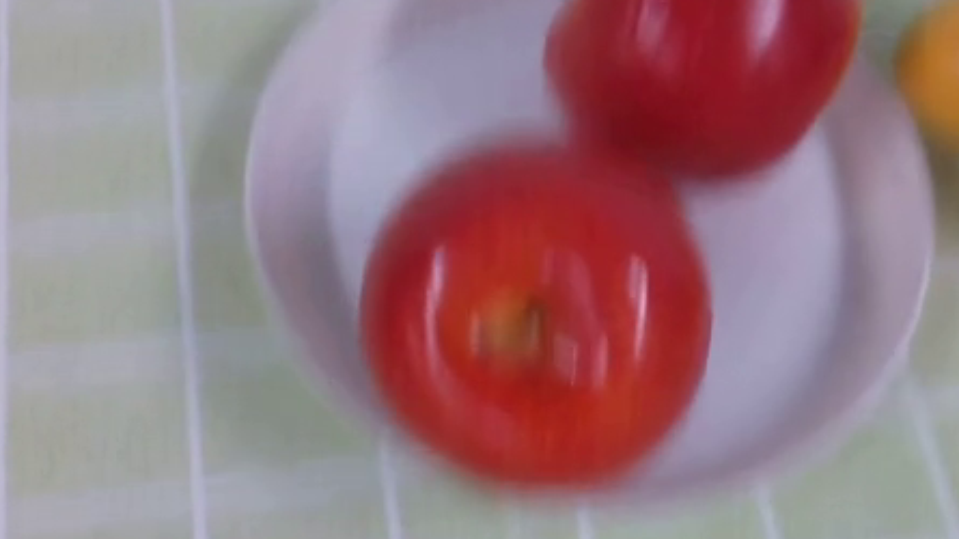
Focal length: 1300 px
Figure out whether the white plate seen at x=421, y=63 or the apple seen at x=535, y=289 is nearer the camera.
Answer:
The apple.
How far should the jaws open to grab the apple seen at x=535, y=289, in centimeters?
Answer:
8 centimeters.
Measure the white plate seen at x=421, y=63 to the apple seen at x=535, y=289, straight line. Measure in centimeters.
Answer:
14 centimeters.
